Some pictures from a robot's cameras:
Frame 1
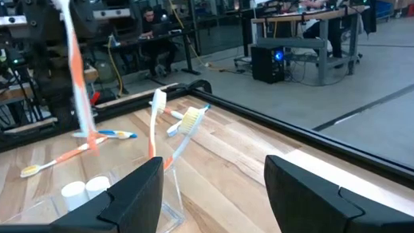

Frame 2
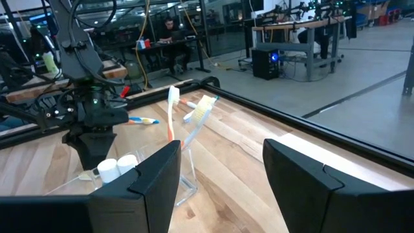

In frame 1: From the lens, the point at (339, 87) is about 317 centimetres away.
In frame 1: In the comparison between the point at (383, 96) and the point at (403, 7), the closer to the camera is the point at (383, 96).
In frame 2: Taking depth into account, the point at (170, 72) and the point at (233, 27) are 184 centimetres apart.
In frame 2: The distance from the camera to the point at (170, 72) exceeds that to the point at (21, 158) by 436 centimetres.
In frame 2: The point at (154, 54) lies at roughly 467 centimetres from the camera.
